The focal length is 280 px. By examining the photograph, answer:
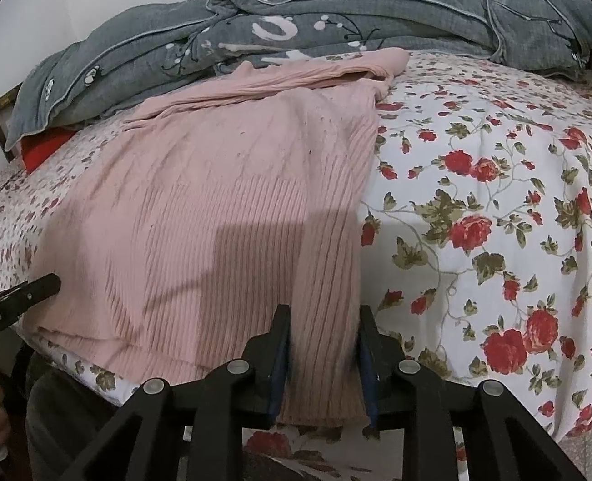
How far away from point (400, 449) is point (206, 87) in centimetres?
40.0

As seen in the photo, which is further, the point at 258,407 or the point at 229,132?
the point at 229,132

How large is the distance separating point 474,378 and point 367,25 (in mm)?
590

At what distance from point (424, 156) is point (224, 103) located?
23.9 cm

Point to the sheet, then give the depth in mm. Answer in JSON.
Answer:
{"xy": [522, 206], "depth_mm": 106}

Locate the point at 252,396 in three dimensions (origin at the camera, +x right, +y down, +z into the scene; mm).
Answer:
(-13, 42, 68)

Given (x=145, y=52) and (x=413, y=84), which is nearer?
(x=413, y=84)

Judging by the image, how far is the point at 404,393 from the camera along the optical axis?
6.4cm

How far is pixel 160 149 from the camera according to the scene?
207mm

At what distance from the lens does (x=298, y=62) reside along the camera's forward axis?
1.568 ft

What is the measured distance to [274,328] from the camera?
3.72 inches

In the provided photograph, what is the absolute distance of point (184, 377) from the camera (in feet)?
0.40

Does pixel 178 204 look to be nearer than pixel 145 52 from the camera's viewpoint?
Yes

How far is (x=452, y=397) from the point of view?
2.35 inches

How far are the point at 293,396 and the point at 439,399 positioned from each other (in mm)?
54

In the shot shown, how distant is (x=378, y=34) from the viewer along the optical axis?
16.99 inches

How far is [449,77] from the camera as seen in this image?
0.25 m

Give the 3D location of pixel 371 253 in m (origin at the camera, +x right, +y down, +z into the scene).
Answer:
(0.034, 0.006, 0.123)

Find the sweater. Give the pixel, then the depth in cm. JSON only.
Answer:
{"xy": [208, 224], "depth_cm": 14.9}
